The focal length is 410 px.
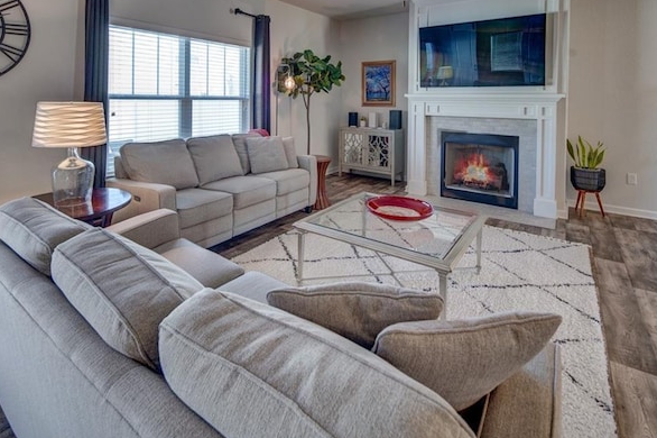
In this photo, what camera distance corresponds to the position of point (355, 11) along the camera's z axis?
19.5 ft

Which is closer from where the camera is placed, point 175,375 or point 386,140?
point 175,375

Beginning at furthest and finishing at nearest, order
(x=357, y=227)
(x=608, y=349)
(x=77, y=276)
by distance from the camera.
1. (x=357, y=227)
2. (x=608, y=349)
3. (x=77, y=276)

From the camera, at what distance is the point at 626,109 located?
14.7 feet

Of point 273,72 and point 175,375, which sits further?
point 273,72

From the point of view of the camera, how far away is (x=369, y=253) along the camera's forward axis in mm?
3485

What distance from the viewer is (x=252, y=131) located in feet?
15.5

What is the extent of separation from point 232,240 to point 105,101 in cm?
156

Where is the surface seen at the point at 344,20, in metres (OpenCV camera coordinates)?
(0.26, -3.18, 6.57)

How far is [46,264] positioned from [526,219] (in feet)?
14.7

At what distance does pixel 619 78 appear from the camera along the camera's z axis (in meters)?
4.48

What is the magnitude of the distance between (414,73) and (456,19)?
78cm

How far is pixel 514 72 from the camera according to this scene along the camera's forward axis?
457cm

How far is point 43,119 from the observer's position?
2.39 metres

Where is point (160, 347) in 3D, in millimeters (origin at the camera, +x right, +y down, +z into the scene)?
(-327, 250, 797)

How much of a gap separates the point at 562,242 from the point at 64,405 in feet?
12.9

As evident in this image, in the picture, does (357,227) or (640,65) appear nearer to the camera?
(357,227)

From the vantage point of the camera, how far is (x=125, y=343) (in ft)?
2.78

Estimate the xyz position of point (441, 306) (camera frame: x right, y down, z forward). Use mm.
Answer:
(248, 192, 915)

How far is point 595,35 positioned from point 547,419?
5065 millimetres

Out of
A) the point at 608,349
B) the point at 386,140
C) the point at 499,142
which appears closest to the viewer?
the point at 608,349

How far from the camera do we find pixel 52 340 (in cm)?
95

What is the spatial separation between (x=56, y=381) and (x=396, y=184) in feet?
18.7
